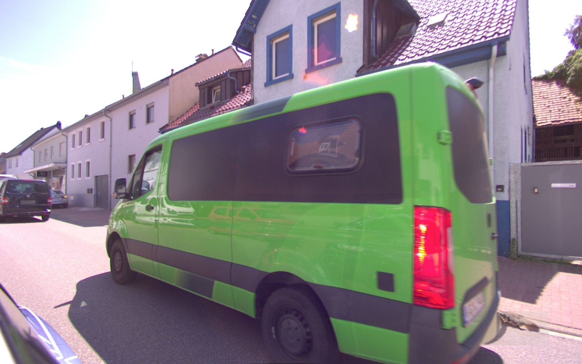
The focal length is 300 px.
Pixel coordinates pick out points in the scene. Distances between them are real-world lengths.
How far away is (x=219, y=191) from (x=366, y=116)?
167 cm

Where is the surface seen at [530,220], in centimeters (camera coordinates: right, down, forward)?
(115, 18, 142)

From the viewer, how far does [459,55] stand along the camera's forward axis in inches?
69.0

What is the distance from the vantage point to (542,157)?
143cm

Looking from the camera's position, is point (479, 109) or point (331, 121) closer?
point (479, 109)

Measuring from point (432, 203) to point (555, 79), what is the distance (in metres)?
0.80

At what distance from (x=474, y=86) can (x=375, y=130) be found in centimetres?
63

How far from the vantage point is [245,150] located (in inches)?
111

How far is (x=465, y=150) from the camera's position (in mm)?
1672

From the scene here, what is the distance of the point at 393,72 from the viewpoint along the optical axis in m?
2.02

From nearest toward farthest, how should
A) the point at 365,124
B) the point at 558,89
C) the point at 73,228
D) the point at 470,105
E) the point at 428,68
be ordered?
the point at 558,89 → the point at 470,105 → the point at 428,68 → the point at 365,124 → the point at 73,228

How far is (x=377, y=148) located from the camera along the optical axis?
2.07 meters

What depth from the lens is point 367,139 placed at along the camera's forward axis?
2.12 meters

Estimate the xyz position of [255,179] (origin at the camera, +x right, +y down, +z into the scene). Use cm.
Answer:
(-27, -1, 271)

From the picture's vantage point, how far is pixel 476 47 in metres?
1.70

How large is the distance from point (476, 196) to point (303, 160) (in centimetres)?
121

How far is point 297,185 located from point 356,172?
0.51 metres

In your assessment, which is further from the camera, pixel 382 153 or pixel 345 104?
pixel 345 104

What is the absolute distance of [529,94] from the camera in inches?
59.1

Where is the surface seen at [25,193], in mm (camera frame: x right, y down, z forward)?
(-11326, 525, 13129)

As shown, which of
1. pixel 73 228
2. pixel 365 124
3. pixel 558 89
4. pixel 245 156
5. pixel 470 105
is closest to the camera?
pixel 558 89

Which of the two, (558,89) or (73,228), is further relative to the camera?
(73,228)

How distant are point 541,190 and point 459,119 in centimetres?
50
